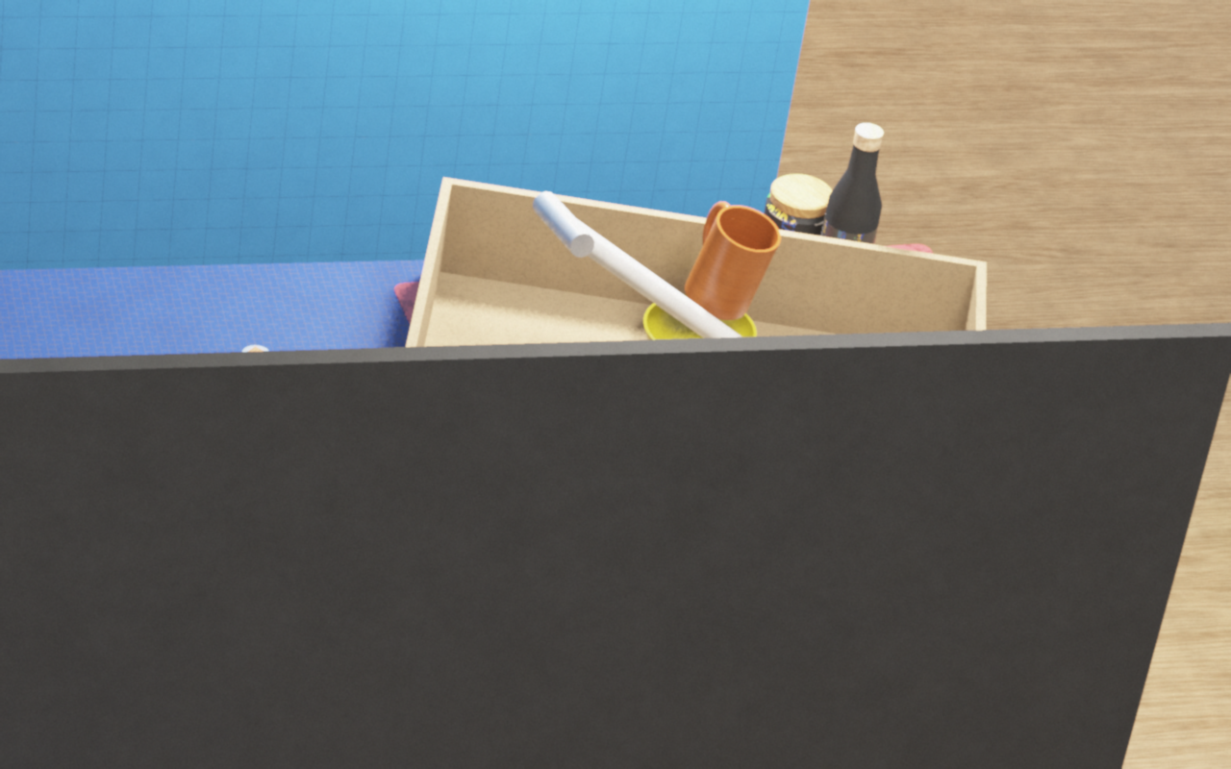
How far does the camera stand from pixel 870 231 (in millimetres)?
4305

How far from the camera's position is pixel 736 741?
3677 mm

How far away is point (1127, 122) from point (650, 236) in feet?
8.102

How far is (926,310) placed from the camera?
4.310 m

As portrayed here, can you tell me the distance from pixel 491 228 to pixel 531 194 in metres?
0.062

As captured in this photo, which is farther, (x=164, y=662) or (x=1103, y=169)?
(x=1103, y=169)

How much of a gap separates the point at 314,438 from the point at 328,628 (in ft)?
0.705

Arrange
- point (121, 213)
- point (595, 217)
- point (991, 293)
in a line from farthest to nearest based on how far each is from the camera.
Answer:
1. point (991, 293)
2. point (121, 213)
3. point (595, 217)

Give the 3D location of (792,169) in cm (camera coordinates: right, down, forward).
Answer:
(28.7, -34.8, 633.5)

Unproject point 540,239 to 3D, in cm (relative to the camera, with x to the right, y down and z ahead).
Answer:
(-8.2, -15.9, 429.7)

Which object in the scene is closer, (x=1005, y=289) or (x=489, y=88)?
(x=489, y=88)

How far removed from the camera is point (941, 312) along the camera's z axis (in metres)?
4.309

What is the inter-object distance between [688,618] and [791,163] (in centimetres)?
284.5

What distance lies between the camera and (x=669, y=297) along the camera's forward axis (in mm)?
4130

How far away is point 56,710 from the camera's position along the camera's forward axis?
346.2 centimetres

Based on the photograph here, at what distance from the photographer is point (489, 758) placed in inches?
142.42

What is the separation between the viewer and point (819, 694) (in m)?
3.665
